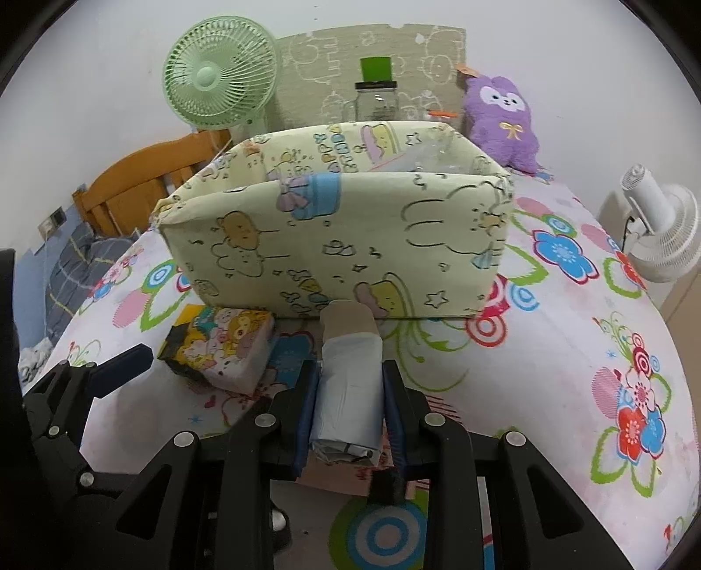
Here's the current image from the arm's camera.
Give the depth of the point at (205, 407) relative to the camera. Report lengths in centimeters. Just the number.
14.1
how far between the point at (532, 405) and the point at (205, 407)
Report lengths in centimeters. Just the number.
19.4
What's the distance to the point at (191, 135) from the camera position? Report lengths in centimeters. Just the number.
51.0
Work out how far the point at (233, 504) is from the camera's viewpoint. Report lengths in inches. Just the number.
1.7
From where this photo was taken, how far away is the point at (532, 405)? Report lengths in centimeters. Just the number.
11.8
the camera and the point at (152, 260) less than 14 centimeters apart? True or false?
false
